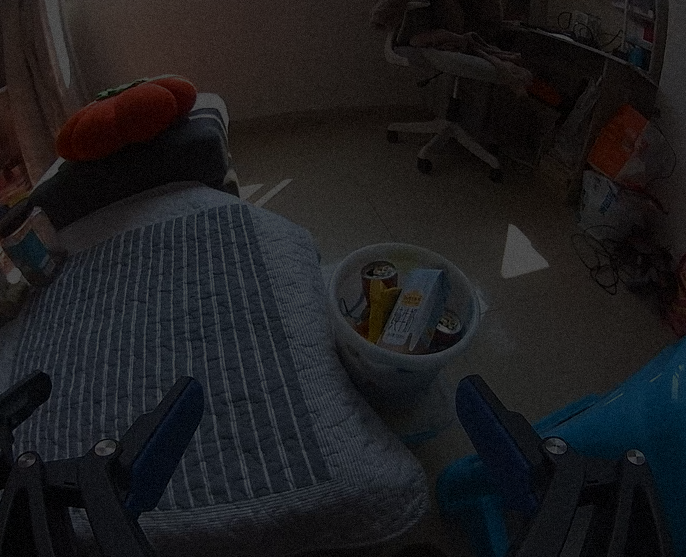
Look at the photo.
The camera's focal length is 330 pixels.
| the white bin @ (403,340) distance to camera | 35.2 centimetres |
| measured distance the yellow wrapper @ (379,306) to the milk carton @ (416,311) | 4.4 centimetres |
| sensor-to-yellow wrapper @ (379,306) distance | 38.2 centimetres |
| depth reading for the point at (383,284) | 39.7 centimetres |
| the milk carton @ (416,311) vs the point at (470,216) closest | the milk carton @ (416,311) |
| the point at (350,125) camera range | 162.1 centimetres |
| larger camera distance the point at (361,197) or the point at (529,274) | the point at (361,197) |
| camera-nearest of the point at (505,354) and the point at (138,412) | the point at (138,412) |
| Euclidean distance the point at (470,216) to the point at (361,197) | 38.3 centimetres |
